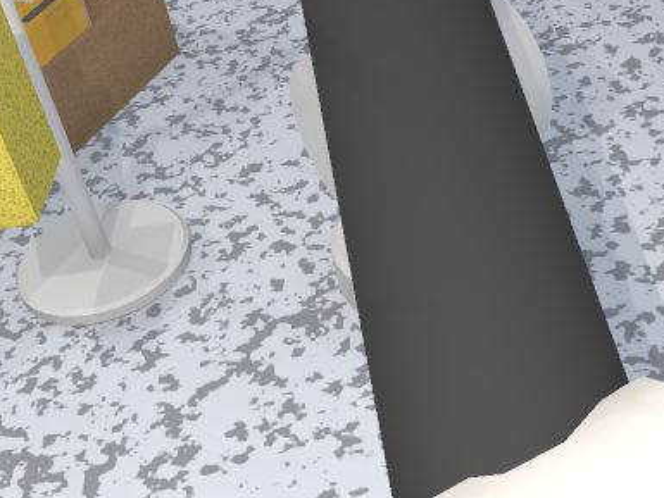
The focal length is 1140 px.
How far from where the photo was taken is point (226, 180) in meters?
0.86

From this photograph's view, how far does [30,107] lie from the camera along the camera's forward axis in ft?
1.96

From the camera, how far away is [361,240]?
39.2 centimetres

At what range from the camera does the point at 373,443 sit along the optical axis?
629 mm

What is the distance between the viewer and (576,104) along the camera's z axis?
0.85 metres

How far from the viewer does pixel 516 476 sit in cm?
29.9

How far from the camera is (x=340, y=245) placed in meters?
0.71

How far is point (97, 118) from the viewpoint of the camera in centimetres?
95.0
